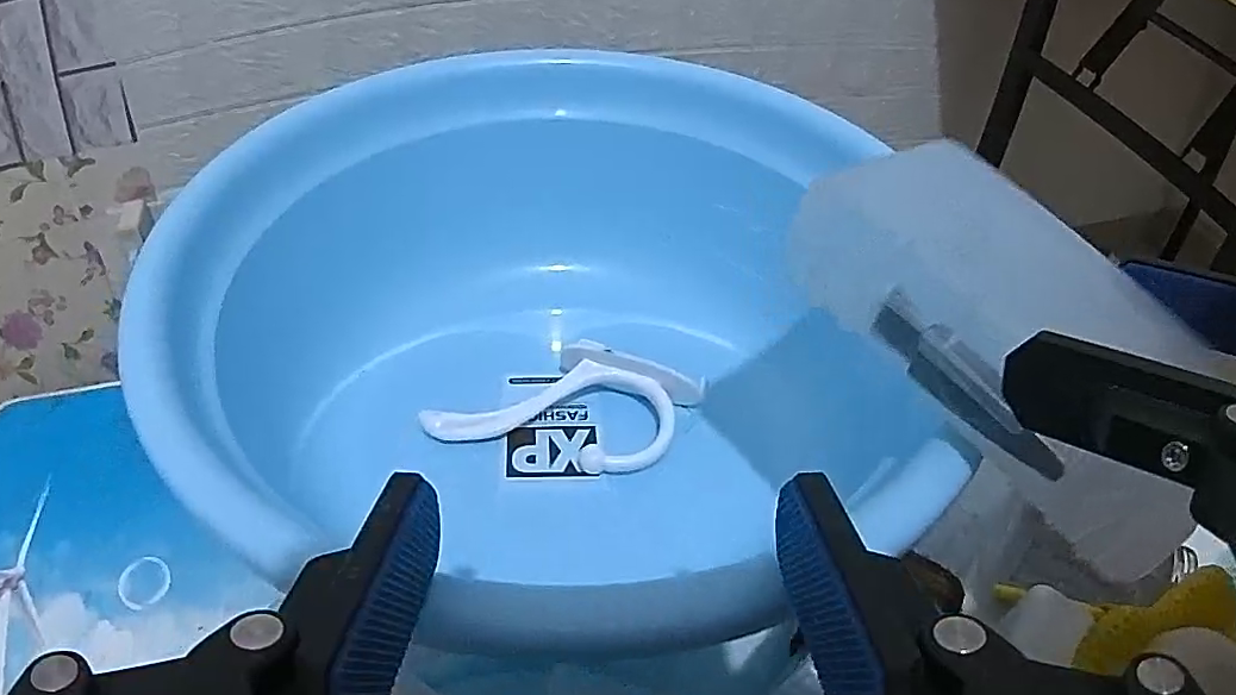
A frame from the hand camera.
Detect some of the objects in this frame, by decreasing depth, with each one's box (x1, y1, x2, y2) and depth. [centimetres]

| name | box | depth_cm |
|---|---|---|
| blue plastic basin | [120, 52, 973, 658] | 28.5 |
| white plastic hook | [418, 358, 675, 475] | 27.0 |

